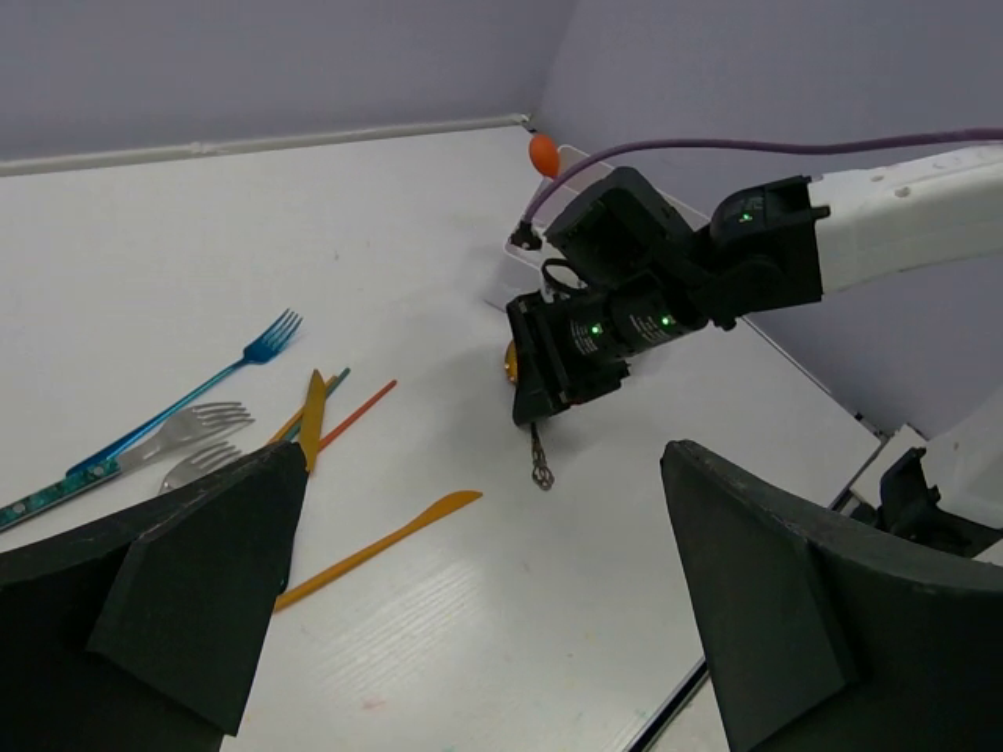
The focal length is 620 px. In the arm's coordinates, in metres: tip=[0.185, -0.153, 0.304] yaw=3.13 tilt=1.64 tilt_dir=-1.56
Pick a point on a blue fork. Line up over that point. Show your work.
Blue fork: at (273, 340)
Where the gripper would land: (335, 744)
Error right in the image ≈ -0.110 m
Error up in the image ≈ 0.302 m
Image right, in the arm's axes = (cos(yaw), sin(yaw)) = (cos(3.13), sin(3.13)) = (-1.000, 0.012)
Image up, in the arm's axes = (-sin(yaw), cos(yaw)) = (-0.012, -1.000)
Move = error right × image right + error up × image up = -0.110 × (-1.000, 0.012) + 0.302 × (-0.012, -1.000) = (0.106, -0.303) m
Target = tip + move = (0.185, -0.153) + (0.106, -0.303) = (0.291, -0.456) m
Length of the move = √(0.106² + (-0.303)²) = 0.321 m
Already lined up (within 0.02 m)? 0.321 ≥ 0.02, so no
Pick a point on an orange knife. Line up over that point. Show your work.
Orange knife: at (318, 392)
Where the gripper would land: (335, 744)
Error right in the image ≈ -0.061 m
Error up in the image ≈ 0.254 m
Image right, in the arm's axes = (cos(yaw), sin(yaw)) = (cos(3.13), sin(3.13)) = (-1.000, 0.012)
Image up, in the arm's axes = (-sin(yaw), cos(yaw)) = (-0.012, -1.000)
Move = error right × image right + error up × image up = -0.061 × (-1.000, 0.012) + 0.254 × (-0.012, -1.000) = (0.058, -0.255) m
Target = tip + move = (0.185, -0.153) + (0.058, -0.255) = (0.243, -0.408) m
Length of the move = √(0.058² + (-0.255)²) = 0.262 m
Already lined up (within 0.02 m)? 0.262 ≥ 0.02, so no
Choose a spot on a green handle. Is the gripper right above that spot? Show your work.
Green handle: at (74, 484)
Where the gripper would land: (335, 744)
Error right in the image ≈ -0.194 m
Error up in the image ≈ 0.133 m
Image right, in the arm's axes = (cos(yaw), sin(yaw)) = (cos(3.13), sin(3.13)) = (-1.000, 0.012)
Image up, in the arm's axes = (-sin(yaw), cos(yaw)) = (-0.012, -1.000)
Move = error right × image right + error up × image up = -0.194 × (-1.000, 0.012) + 0.133 × (-0.012, -1.000) = (0.192, -0.135) m
Target = tip + move = (0.185, -0.153) + (0.192, -0.135) = (0.377, -0.288) m
Length of the move = √(0.192² + (-0.135)²) = 0.235 m
Lined up (within 0.02 m)? 0.235 ≥ 0.02, so no
